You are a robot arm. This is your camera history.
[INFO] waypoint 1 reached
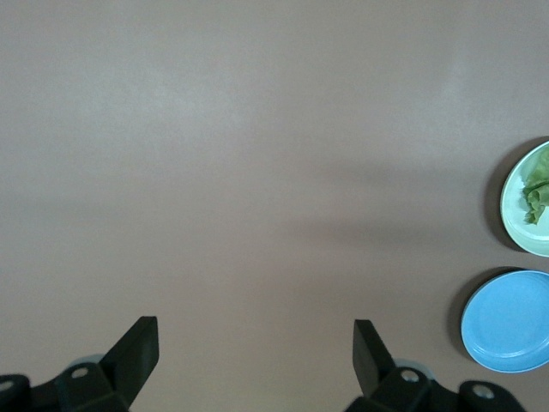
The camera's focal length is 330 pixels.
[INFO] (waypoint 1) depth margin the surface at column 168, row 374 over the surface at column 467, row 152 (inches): 3
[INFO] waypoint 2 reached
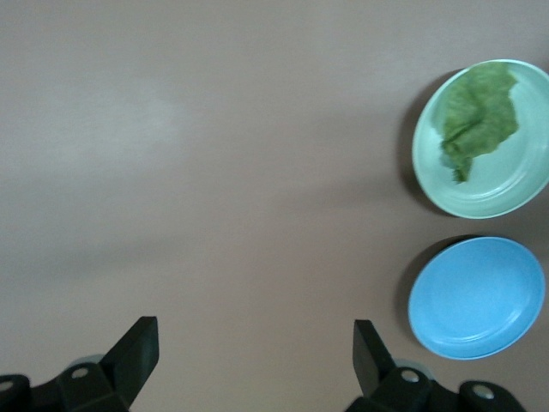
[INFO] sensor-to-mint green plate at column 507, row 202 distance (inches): 17
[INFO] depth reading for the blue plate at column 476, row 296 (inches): 19
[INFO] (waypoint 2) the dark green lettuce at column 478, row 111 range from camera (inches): 16
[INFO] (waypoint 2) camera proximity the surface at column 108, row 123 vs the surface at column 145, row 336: surface at column 145, row 336
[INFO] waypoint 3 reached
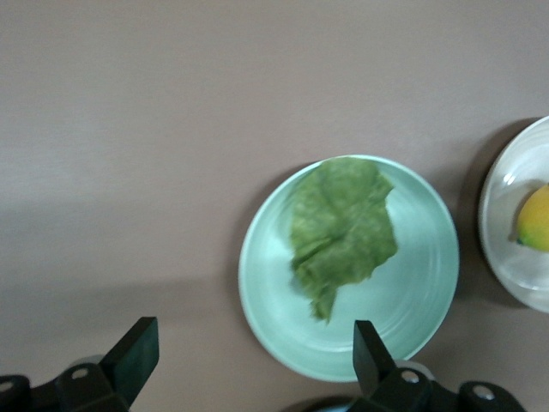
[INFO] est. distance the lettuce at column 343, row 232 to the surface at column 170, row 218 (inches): 6
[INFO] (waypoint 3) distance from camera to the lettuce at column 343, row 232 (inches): 11
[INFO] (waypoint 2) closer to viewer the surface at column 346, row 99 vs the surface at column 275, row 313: surface at column 346, row 99
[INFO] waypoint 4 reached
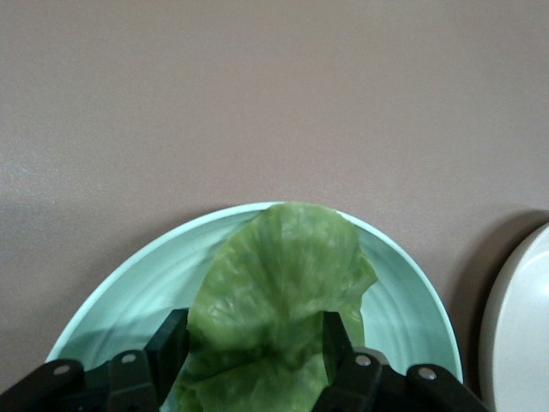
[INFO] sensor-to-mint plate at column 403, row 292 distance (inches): 7
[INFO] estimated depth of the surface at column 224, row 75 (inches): 7
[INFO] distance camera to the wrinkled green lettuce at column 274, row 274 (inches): 6
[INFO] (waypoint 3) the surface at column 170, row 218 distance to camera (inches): 11
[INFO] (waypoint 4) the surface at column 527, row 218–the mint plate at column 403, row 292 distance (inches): 5
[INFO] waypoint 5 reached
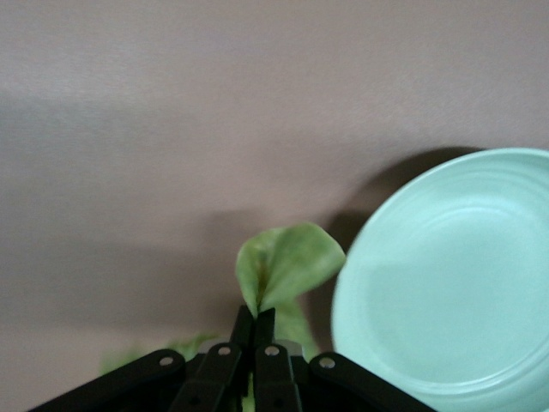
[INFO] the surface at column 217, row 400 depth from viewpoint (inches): 3
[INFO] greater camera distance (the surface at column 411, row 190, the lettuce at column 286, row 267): surface at column 411, row 190
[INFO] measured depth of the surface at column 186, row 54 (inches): 7
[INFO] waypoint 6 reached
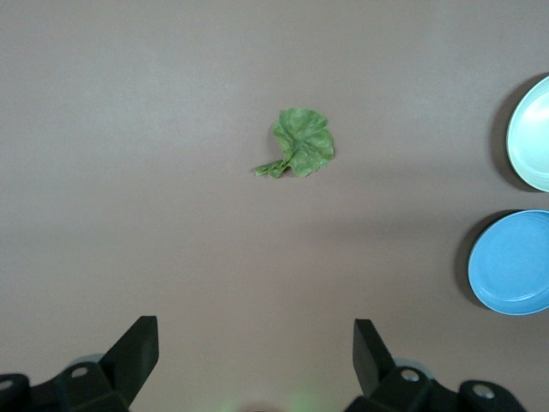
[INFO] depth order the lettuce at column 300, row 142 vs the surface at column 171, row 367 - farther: surface at column 171, row 367
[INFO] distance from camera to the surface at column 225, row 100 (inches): 22
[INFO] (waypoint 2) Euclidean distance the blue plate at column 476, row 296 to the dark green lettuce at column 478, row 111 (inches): 11
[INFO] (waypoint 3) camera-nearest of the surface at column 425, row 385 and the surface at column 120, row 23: surface at column 425, row 385
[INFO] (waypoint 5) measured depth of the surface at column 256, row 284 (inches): 6
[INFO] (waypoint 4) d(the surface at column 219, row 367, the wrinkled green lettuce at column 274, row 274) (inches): 2
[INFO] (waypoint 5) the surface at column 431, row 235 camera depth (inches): 8
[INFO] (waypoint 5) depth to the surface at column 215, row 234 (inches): 8
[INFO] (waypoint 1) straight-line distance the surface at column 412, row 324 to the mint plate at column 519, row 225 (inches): 10
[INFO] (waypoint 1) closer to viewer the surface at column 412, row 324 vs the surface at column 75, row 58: surface at column 75, row 58
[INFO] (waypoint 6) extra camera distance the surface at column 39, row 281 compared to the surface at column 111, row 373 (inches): 20
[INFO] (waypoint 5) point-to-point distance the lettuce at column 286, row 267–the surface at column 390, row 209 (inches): 3
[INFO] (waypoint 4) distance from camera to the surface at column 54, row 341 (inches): 5
